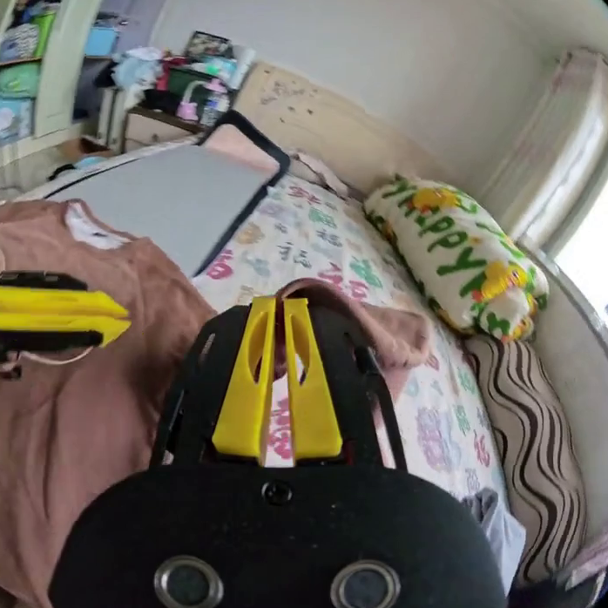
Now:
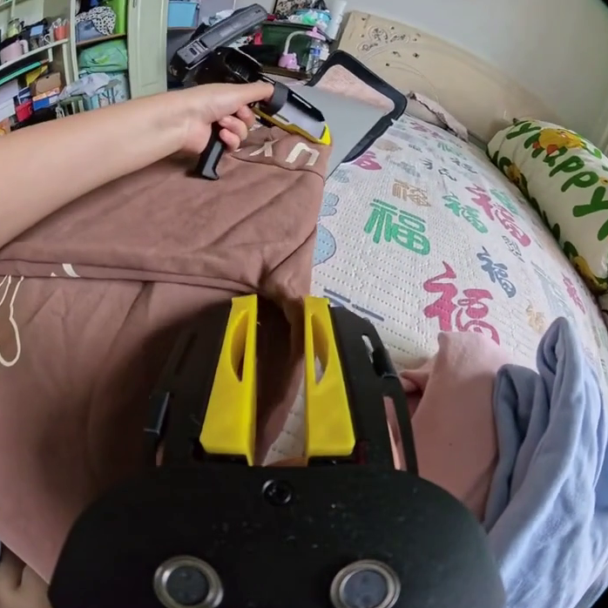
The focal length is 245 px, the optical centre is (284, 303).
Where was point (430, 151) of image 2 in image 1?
[298, 228]
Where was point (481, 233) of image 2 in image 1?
hidden
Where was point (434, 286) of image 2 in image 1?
hidden
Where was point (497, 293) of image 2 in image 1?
hidden
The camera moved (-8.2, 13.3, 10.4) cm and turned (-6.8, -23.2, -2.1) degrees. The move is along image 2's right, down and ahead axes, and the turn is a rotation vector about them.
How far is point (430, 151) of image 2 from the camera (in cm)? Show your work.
In image 1: (298, 228)
Lens distortion: too large to triangulate
Depth ≈ 60.4 cm
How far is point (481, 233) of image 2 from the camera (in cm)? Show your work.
In image 1: hidden, so can't triangulate
Depth ≈ 33.0 cm
